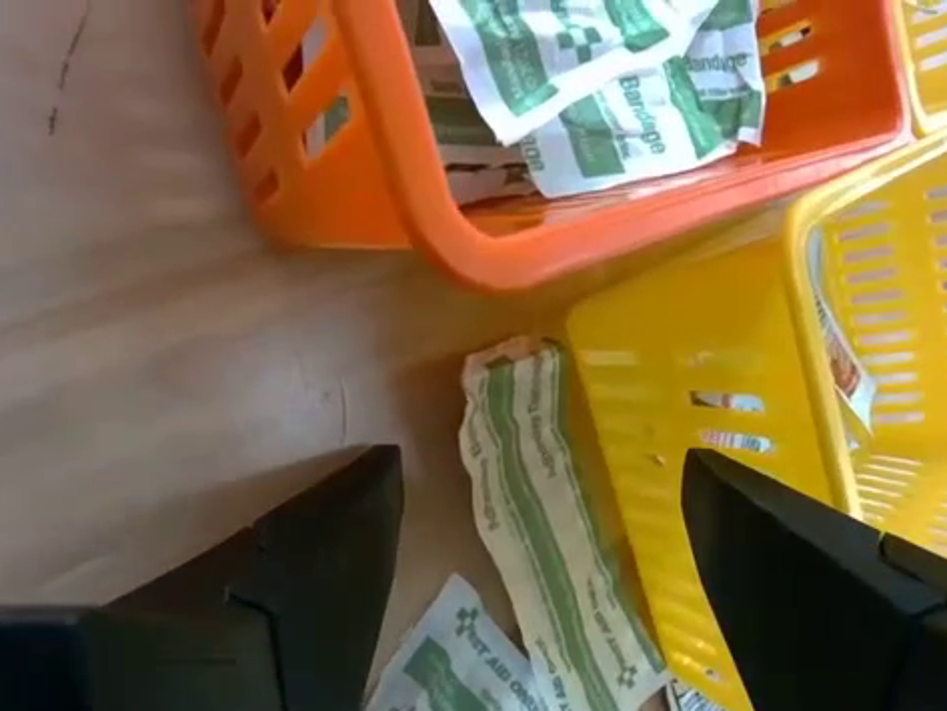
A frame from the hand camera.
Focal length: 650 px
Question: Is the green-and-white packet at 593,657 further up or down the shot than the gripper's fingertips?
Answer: Down.

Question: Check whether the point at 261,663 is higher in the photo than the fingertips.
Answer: No.

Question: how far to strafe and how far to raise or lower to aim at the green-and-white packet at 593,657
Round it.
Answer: 0.01 m to the right; 0.04 m down.

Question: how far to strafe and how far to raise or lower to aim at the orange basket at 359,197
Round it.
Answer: 0.02 m to the left; 0.05 m up.

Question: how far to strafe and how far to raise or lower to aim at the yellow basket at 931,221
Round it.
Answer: 0.12 m to the right; 0.03 m up.

